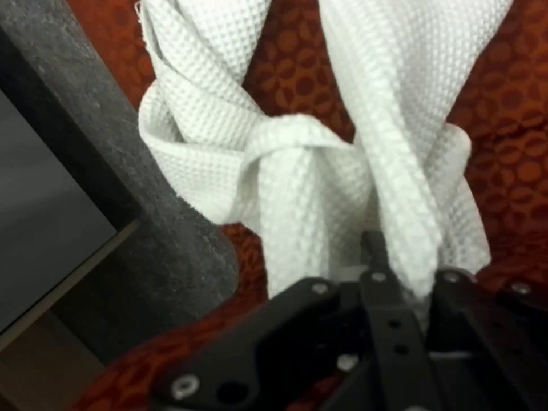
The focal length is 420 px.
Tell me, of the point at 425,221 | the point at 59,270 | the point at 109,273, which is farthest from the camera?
the point at 109,273

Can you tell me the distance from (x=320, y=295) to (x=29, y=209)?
805mm

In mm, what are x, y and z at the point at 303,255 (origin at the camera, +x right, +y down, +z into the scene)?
(11, 19, 156)

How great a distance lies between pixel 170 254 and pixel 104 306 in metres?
0.32

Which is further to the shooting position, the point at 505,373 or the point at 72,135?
the point at 72,135

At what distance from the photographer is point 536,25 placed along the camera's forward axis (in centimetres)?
21.8

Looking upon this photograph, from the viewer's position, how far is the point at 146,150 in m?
0.95

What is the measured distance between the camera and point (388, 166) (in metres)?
0.14

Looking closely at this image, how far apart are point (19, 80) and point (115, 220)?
35.9 centimetres

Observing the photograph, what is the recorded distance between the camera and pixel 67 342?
4.247 feet

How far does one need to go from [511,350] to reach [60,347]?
140.8cm

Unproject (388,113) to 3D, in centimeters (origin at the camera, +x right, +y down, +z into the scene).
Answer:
(4.0, -3.3, 14.5)

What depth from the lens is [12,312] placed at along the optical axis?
0.70 m

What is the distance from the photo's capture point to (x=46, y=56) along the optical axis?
901 mm

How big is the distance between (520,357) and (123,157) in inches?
38.56

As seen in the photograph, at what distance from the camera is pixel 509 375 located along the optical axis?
0.08 m

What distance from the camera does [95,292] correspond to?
47.82 inches

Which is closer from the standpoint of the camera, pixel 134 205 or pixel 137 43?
pixel 137 43

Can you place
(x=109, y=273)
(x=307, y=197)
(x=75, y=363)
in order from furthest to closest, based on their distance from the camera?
(x=75, y=363)
(x=109, y=273)
(x=307, y=197)

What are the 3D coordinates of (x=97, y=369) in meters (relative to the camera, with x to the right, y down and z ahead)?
(-0.539, 0.505, 1.342)

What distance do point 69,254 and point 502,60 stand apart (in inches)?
31.31

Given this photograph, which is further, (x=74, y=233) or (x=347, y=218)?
(x=74, y=233)

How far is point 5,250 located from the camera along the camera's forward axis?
72.8 centimetres
